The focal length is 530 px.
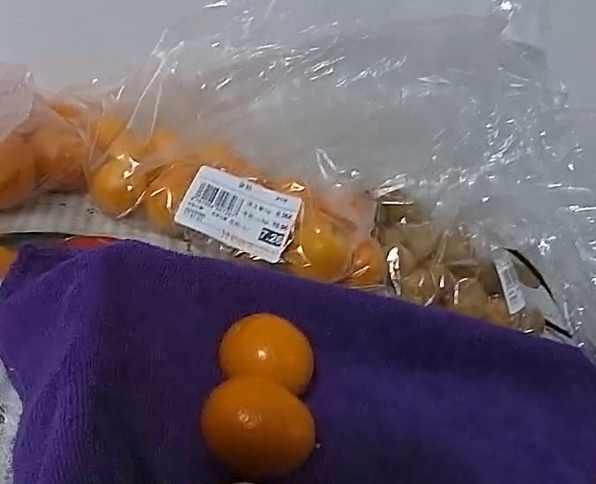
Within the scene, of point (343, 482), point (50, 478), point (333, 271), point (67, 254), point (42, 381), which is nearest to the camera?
point (50, 478)

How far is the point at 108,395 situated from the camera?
5.37 inches

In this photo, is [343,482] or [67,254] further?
[67,254]

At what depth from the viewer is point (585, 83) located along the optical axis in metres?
0.39

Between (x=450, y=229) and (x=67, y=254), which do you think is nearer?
(x=67, y=254)

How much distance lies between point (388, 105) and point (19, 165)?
0.22 meters

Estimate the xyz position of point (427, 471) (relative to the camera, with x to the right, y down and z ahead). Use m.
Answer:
(0.054, 0.089, 0.195)

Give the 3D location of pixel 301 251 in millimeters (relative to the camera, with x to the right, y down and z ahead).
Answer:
(2, 5, 272)

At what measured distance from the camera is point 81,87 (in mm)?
288

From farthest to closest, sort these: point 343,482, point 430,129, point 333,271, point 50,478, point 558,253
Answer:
point 430,129 > point 558,253 > point 333,271 > point 343,482 > point 50,478

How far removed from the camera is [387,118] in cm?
32.9

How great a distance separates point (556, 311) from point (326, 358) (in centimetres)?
16.1

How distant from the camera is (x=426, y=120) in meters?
0.33

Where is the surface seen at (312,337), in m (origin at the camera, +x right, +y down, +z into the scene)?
(0.006, 0.039, 0.215)

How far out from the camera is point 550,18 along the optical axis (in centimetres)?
35.4

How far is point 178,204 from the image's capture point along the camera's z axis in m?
0.27

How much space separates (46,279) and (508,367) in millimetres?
222

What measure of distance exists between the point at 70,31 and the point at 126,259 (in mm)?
198

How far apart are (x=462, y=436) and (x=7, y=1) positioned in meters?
0.35

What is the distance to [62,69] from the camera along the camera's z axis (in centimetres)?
30.1

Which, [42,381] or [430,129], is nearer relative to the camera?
[42,381]

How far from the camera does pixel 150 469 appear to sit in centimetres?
14.0

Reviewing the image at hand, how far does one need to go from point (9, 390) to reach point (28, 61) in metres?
0.23
